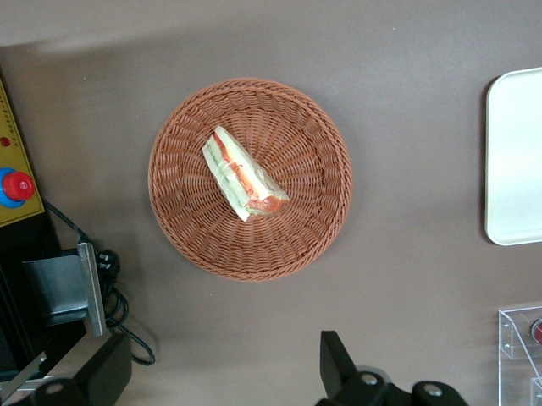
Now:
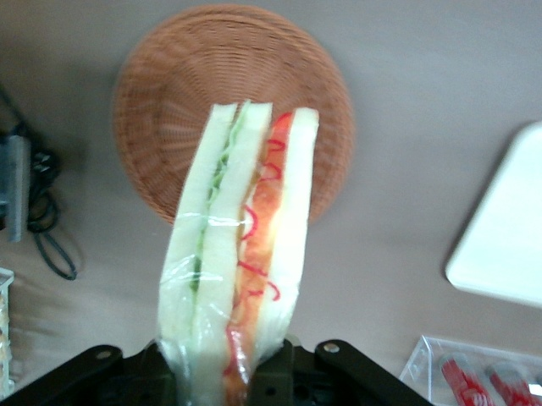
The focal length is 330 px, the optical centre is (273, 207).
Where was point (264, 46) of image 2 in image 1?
[248, 105]
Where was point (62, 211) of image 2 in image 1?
[128, 301]
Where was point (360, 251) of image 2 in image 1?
[397, 245]
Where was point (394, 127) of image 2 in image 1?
[377, 126]
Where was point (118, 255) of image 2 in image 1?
[186, 326]
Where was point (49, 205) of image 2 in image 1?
[117, 298]
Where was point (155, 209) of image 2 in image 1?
[206, 267]
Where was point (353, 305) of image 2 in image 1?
[414, 301]
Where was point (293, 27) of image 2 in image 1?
[264, 81]
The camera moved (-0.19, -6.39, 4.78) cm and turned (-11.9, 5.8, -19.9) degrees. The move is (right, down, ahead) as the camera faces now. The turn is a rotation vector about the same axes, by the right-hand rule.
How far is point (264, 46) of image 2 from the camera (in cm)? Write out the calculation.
In image 1: (248, 105)
Lens distortion: small
With the camera's turn undone = (248, 105) rotated by (11.9, -5.8, 19.9) degrees = (263, 15)
Shift in y = 15 - 46 = -31 px
Pixels from centre = 15 - 207 = -192 px
Depth = (focal length * move down - pixels from centre * move ahead) / shift = (330 * (-6.39) - (-192) * 4.78) / (-31) = (-2108.7 - (-917.76)) / (-31) = -1190.94 / (-31) = 38.4 cm
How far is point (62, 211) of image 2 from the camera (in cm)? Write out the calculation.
In image 1: (128, 301)
Lens distortion: small
With the camera's turn undone = (128, 301) rotated by (11.9, -5.8, 19.9) degrees = (78, 173)
Shift in y = 173 - 211 = -38 px
Pixels from centre = 173 - 207 = -34 px
Depth = (focal length * move down - pixels from centre * move ahead) / shift = (330 * (-6.39) - (-34) * 4.78) / (-38) = (-2108.7 - (-162.52)) / (-38) = -1946.18 / (-38) = 51.2 cm
